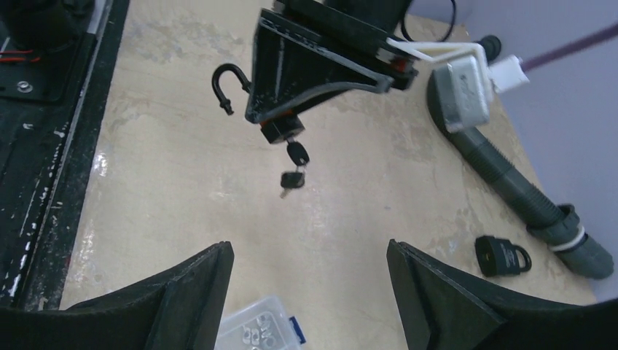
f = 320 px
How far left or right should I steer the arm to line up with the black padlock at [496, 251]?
Right by 256 mm.
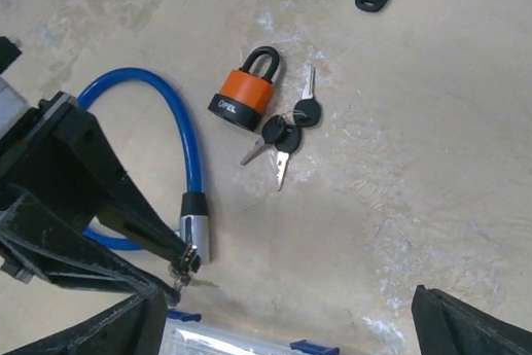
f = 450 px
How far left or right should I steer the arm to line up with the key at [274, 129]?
Left by 12 mm.
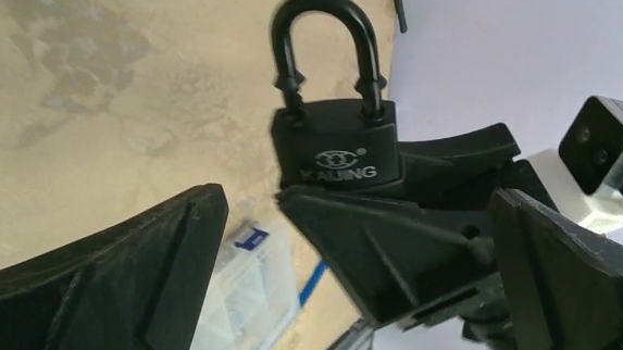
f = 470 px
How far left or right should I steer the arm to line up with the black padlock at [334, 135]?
Left by 11 mm.
